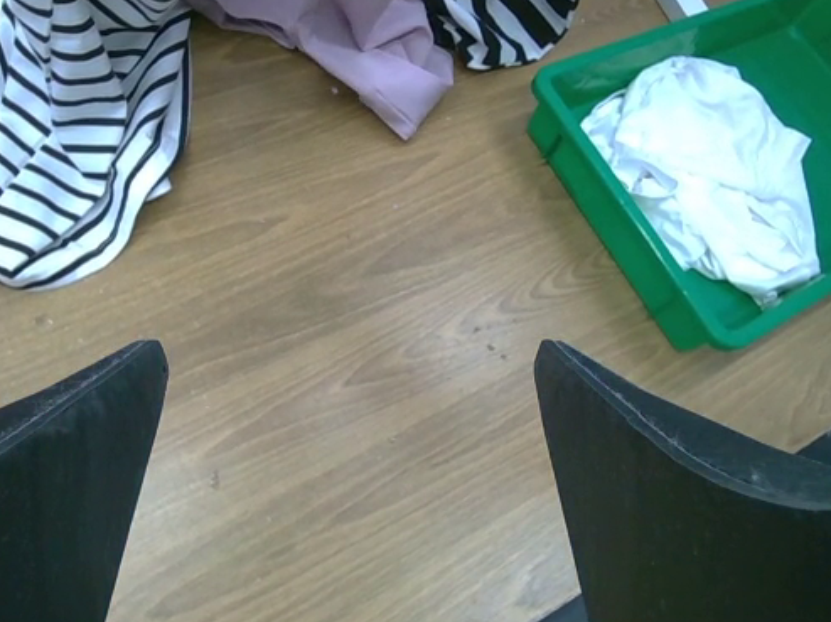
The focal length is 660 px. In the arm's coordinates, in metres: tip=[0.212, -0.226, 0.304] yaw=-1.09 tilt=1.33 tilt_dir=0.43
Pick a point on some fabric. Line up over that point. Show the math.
Fabric: at (66, 128)
Where the gripper would land: (280, 506)
Gap right in the image ≈ -0.157 m
Gap up in the image ≈ 0.229 m
Image right, in the arm's axes = (cos(yaw), sin(yaw)) = (cos(-1.09), sin(-1.09)) = (0.462, -0.887)
Image up, in the arm's axes = (-sin(yaw), cos(yaw)) = (0.887, 0.462)
Move = gap right · image right + gap up · image up = -0.157 · (0.462, -0.887) + 0.229 · (0.887, 0.462) = (0.131, 0.245) m
New position = tip + move = (0.212, -0.226) + (0.131, 0.245) = (0.343, 0.019) m
Length of the move = √(0.131² + 0.245²) = 0.278 m
Already lined up (within 0.02 m)? 0.278 ≥ 0.02, so no
